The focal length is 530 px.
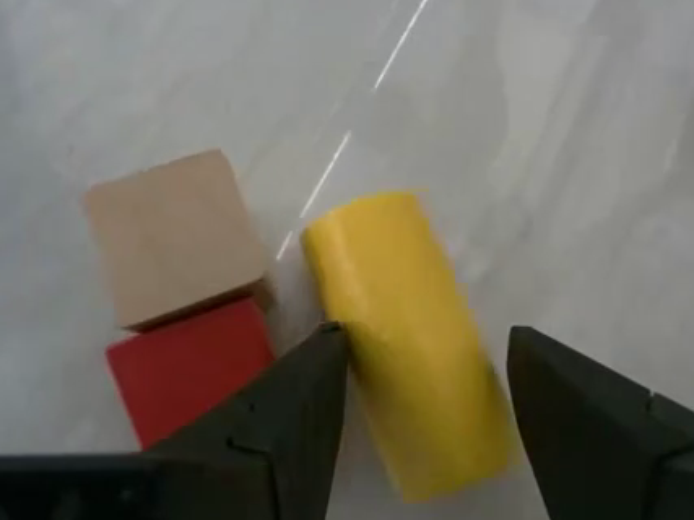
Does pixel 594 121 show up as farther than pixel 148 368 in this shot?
Yes

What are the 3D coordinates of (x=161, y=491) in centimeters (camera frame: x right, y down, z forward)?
(-1.2, 1.5, 3.6)

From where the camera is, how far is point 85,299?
0.13 m

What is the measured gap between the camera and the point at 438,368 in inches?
4.03

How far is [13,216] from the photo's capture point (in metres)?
0.13

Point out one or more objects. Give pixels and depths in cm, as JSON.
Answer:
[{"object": "red block", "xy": [190, 371], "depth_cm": 9.9}, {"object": "tan cube", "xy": [174, 259], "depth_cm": 10.1}, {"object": "yellow cylinder", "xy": [403, 363], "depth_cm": 10.3}]

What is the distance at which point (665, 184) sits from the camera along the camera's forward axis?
14.4 cm

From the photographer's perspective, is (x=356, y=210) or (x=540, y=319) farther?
(x=540, y=319)

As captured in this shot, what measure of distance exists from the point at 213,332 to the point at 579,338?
0.09 m

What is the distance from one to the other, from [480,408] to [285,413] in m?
0.05

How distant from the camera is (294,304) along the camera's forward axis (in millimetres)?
131

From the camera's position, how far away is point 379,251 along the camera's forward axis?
0.359 ft

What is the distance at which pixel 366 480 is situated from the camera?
0.12 m

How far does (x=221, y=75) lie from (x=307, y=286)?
2.52 inches

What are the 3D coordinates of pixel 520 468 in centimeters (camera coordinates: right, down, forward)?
(4.2, 5.0, 12.3)

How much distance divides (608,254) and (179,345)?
0.11m

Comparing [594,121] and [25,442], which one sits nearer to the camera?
[25,442]

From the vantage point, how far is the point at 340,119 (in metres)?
0.14
